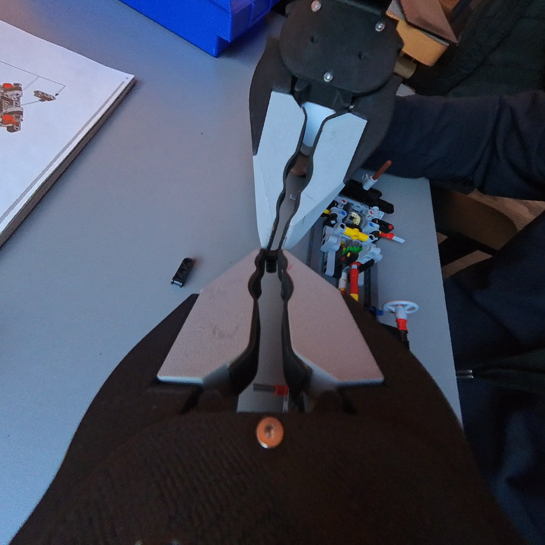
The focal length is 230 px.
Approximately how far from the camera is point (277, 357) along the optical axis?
0.576ft

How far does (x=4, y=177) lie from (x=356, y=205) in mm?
291

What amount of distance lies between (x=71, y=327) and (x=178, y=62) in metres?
0.311

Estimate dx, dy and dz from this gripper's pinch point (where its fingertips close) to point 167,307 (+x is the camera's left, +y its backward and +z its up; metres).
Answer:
(0.076, -0.013, -0.041)

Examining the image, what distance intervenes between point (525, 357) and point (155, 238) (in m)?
0.321

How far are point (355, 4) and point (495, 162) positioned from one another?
27.5 centimetres

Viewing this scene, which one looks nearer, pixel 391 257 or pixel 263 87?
pixel 263 87

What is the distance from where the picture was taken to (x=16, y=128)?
0.176 metres

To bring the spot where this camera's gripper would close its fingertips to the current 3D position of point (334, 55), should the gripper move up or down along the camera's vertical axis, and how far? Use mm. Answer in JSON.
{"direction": "up", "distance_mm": 117}

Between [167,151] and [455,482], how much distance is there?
0.270 metres

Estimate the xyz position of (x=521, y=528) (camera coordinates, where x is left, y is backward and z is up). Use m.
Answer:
(-0.193, -0.177, -0.199)

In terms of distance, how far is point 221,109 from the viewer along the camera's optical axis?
0.263m

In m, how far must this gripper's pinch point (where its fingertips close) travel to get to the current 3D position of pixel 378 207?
0.153

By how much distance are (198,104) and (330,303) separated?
279 mm

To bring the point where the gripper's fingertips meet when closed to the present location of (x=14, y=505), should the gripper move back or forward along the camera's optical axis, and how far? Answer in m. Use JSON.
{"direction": "back", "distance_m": 0.042}

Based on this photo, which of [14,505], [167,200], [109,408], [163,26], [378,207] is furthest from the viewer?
[163,26]

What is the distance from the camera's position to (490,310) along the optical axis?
0.238 m

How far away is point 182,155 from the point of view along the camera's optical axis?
222 mm

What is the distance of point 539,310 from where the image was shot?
20.1 centimetres

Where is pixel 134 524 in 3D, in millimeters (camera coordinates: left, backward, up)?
(23, -38, -42)

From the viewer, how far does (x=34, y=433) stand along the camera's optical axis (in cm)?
12.1

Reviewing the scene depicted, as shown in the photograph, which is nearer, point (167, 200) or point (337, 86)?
point (337, 86)

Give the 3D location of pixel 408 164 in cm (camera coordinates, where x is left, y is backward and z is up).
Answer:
(-17.9, -30.3, 14.3)

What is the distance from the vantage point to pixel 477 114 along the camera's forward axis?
0.273m

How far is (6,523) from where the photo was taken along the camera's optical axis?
0.352 ft

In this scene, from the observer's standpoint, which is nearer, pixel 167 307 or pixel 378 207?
pixel 167 307

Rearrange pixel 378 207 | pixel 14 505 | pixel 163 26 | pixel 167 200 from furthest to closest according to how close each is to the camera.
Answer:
pixel 163 26 > pixel 378 207 > pixel 167 200 > pixel 14 505
